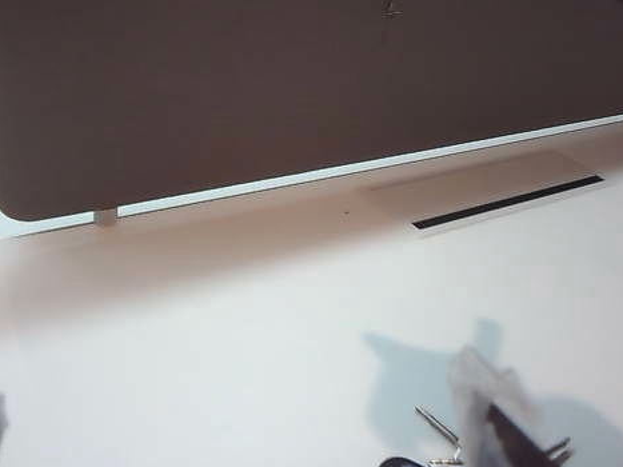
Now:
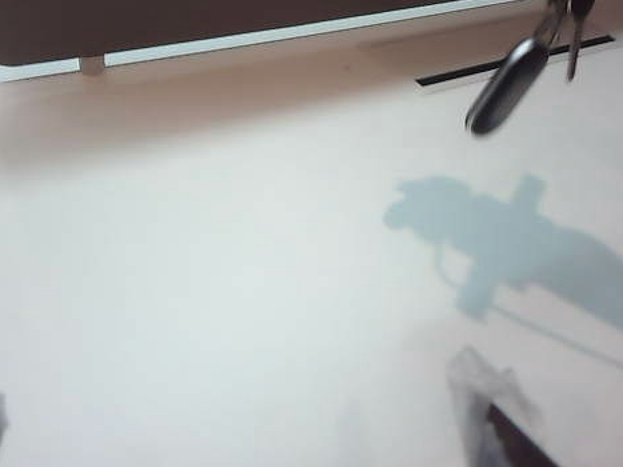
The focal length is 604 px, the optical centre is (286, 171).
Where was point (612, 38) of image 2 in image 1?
[601, 177]
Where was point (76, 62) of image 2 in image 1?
[91, 214]
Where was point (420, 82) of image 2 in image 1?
[418, 225]
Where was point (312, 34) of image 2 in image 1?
[313, 179]
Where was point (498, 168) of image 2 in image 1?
[497, 312]
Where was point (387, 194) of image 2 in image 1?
[388, 340]
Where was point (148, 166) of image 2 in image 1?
[154, 316]
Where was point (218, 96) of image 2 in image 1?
[223, 243]
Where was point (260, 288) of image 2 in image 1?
[262, 446]
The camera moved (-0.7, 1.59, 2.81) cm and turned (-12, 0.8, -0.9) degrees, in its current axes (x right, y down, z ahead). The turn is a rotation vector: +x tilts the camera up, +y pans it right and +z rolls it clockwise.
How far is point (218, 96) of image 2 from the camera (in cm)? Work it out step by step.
In image 1: (223, 243)
Lens distortion: small
With the camera's turn undone = (223, 243) rotated by (12, -0.8, 0.9) degrees = (214, 115)
Parallax in y = 115 − 96 = 19 px
Pixels from centre = 115 − 171 = -56 px
Depth = (focal length × move down − pixels from centre × move ahead) ÷ parallax = (604 × 1.59 − (-56) × 2.81) ÷ 19 = (960.36 − (-157.36)) ÷ 19 = 1117.72 ÷ 19 = 58.8 cm
